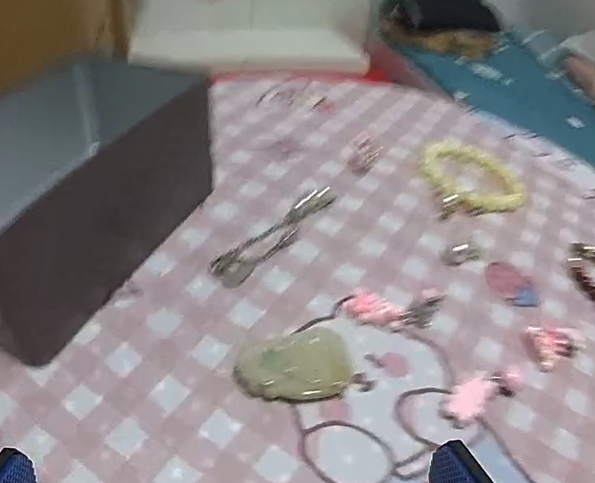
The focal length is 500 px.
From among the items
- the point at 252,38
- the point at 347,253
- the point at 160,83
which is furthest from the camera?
the point at 252,38

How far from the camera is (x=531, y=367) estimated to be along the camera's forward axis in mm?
201

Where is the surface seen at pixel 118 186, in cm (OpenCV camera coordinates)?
(-7.1, -2.4, 19.1)

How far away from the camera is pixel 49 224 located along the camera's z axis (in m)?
0.159

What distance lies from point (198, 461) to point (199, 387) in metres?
0.030

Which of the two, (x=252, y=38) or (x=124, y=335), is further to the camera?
(x=252, y=38)

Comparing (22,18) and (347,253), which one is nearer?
(347,253)

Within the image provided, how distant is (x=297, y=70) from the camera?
129.4cm

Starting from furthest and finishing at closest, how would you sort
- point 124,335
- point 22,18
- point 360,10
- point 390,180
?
1. point 360,10
2. point 22,18
3. point 390,180
4. point 124,335

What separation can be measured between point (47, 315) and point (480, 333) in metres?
0.185

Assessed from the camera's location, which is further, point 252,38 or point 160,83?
point 252,38

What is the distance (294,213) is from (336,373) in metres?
0.099

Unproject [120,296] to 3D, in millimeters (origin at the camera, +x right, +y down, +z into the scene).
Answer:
(-78, 23, 208)

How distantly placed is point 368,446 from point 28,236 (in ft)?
0.463

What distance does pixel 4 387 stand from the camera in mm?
165

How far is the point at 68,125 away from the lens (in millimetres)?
186

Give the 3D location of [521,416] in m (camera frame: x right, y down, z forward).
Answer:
(0.095, 0.068, 0.181)

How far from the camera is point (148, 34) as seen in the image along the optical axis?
55.05 inches

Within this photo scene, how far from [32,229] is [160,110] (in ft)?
0.254

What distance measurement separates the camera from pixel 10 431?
0.497 ft

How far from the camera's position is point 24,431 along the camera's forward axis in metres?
0.153

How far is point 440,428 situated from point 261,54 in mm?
1259

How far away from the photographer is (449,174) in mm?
309
